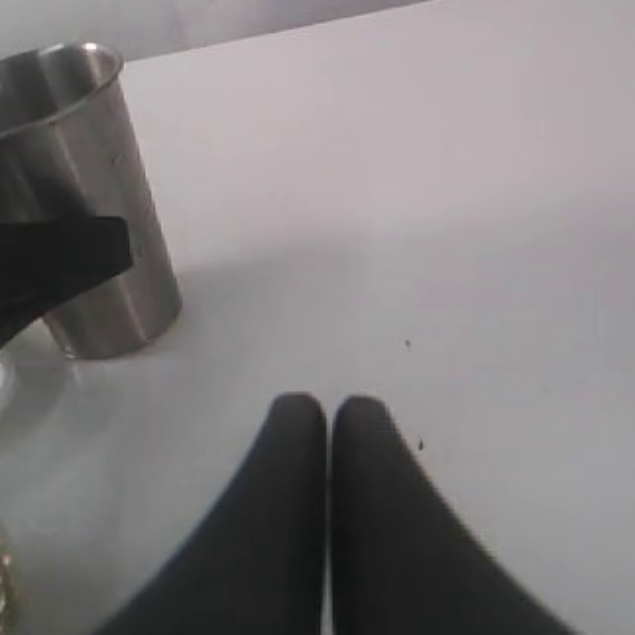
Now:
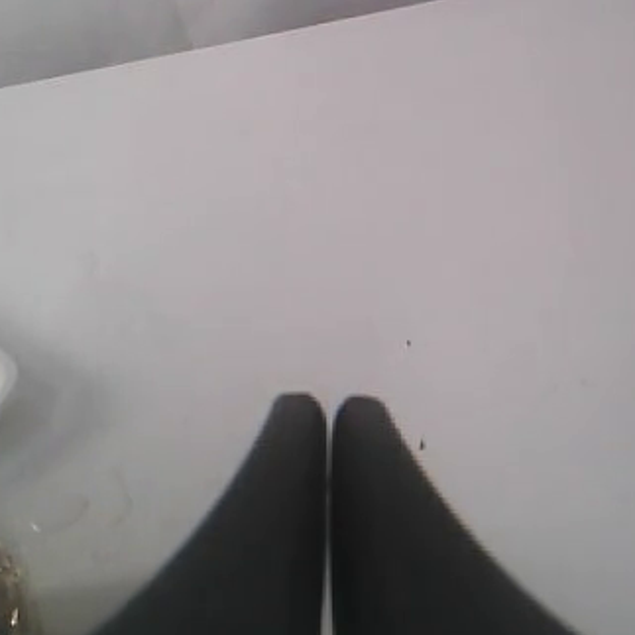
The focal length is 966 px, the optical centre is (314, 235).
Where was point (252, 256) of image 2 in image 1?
[251, 253]
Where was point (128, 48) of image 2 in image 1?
[127, 48]
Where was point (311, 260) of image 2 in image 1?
[310, 257]
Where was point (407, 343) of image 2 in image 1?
[407, 338]
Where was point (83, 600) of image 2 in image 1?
[80, 596]
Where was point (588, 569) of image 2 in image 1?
[590, 563]
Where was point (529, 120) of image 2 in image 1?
[529, 118]
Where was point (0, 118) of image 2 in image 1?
out of view
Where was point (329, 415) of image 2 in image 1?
on the gripper
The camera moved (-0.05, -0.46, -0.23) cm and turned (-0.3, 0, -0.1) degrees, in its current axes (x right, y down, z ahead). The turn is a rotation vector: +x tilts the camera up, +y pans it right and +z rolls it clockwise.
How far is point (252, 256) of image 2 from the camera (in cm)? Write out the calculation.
Same point in image 1: (251, 253)
Lens distortion: small
Corrected for the turn = (251, 253) rotated by (0.3, 0, 0.1) degrees = (251, 248)
Parallax in y = 248 - 256 = -8 px, too small to triangulate
Estimated depth: about 53.8 cm
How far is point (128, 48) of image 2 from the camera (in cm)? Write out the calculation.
Same point in image 1: (127, 48)
Lens distortion: small
Corrected for the turn = (127, 48) rotated by (0.3, 0, 0.1) degrees = (127, 42)
Parallax in y = 42 - 48 = -6 px, too small to triangulate
Estimated depth: about 90.6 cm
